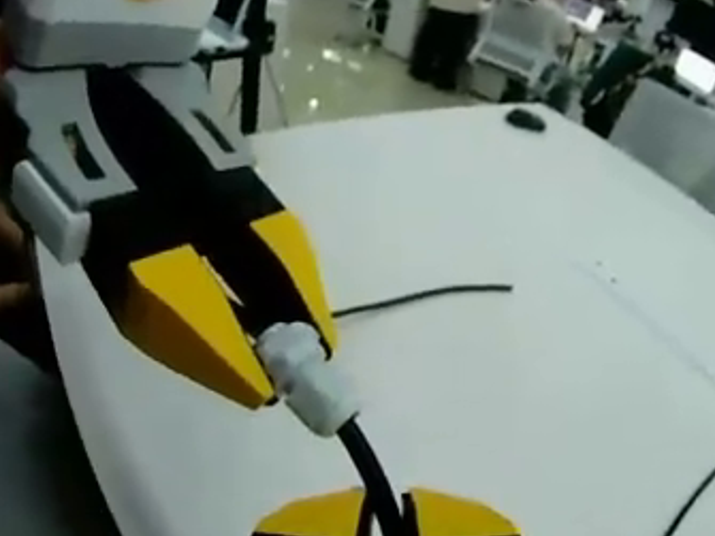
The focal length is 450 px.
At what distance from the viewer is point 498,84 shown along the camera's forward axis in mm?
3155

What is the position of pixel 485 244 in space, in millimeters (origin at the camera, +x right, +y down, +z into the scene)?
(158, -29, 542)

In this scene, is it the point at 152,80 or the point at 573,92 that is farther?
the point at 573,92

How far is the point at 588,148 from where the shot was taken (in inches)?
36.66

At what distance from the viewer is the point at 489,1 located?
2.781m

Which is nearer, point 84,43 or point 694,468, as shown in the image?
point 84,43

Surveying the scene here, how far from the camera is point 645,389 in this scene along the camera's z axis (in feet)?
1.291

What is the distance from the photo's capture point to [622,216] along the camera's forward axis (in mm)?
688

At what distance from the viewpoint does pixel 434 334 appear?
16.34 inches

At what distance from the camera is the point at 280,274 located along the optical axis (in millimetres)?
137

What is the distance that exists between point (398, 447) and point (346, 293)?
16.5 centimetres

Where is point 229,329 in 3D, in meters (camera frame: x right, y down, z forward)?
(-0.034, 0.016, 0.115)

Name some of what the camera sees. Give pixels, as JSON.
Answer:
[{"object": "black cable", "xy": [370, 475]}]

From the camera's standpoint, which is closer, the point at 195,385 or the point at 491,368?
the point at 195,385

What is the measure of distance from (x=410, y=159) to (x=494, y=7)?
2623 mm

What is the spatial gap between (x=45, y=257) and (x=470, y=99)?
3499 mm

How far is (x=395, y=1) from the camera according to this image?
3780 mm

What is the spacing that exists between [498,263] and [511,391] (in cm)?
18.5
